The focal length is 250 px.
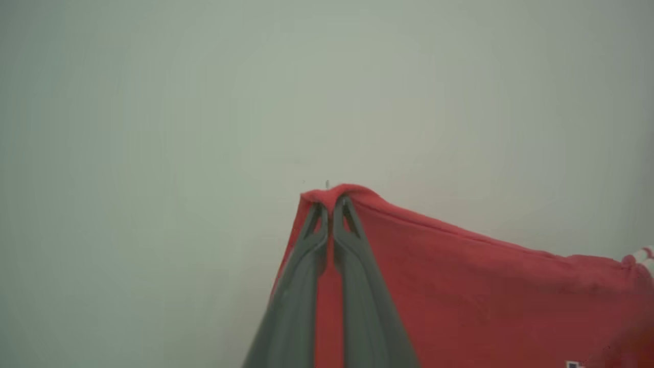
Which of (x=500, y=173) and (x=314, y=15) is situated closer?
(x=314, y=15)

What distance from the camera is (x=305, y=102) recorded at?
23.7 centimetres

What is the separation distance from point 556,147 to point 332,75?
398 millimetres

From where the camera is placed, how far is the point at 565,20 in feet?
1.210

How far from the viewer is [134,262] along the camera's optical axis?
216 mm

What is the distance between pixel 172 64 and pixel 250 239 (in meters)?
0.170

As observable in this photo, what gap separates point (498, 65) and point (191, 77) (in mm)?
370

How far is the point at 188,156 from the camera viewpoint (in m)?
0.217

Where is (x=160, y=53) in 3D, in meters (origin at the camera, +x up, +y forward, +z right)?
(0.124, 0.212, -0.149)

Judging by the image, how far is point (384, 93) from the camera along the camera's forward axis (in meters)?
0.262

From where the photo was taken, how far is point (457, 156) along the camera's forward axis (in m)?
0.317

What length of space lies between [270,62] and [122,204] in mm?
180

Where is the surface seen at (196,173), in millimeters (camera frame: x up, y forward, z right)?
(19, 220, -119)

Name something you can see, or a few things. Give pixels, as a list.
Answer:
- garment [460,286]

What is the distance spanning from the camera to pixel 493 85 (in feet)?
1.045

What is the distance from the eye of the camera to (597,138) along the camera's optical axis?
0.404 metres

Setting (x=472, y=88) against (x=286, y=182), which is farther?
(x=472, y=88)

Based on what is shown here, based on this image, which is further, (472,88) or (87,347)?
(472,88)
